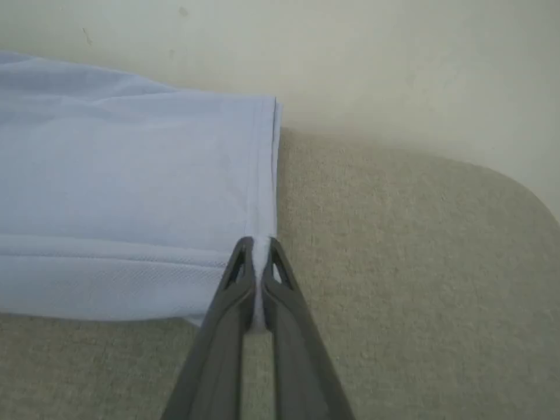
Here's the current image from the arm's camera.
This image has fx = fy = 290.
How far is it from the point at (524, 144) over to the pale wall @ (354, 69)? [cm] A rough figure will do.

27

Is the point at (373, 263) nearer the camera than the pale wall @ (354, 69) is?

yes

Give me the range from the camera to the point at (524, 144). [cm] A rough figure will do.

41

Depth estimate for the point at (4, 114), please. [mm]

229

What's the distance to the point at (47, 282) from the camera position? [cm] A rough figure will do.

15

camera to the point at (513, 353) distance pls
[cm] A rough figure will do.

19

